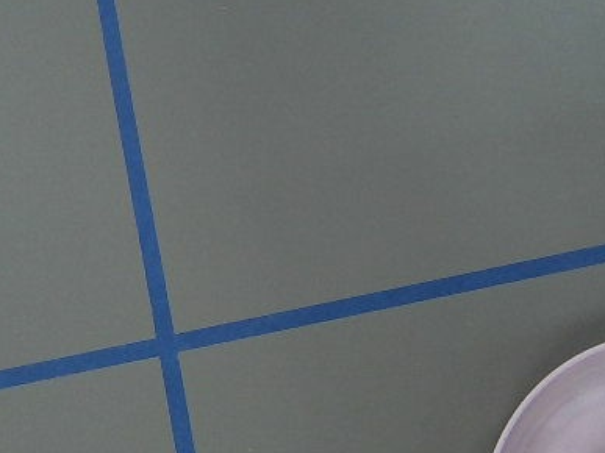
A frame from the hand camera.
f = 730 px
Question: Let me know whether the point at <394, 27> is farther from the camera than 65 cm. Answer yes or no.
Answer: no

Question: Work out how far the point at <269, 138> is from the camera's viewpoint.
Answer: 42.4 cm

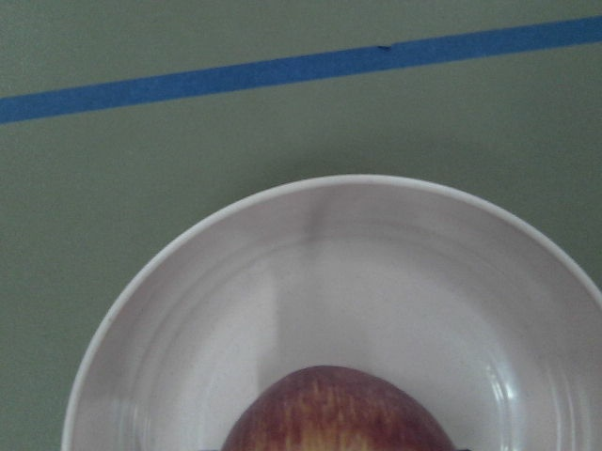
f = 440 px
Question: Let me know whether the point at <466, 145> is farther from the camera than 30 cm. Answer yes or no.
Answer: no

Question: Work out how far the point at <10, 379> is from the camera's viewpoint.
Answer: 17.6 cm

